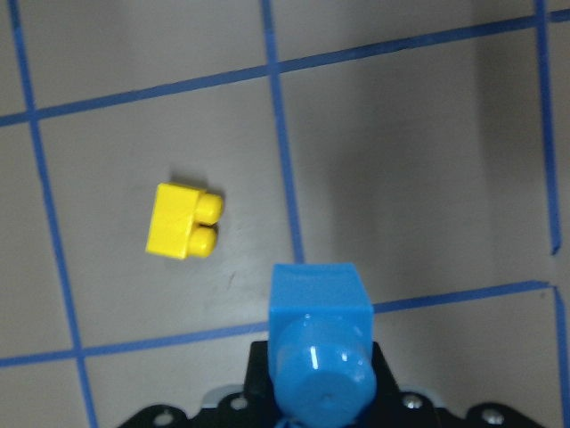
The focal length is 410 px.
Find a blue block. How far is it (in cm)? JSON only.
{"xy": [321, 374], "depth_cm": 11.8}
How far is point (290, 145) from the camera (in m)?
0.392
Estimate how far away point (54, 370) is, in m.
0.433
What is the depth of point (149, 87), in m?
0.392
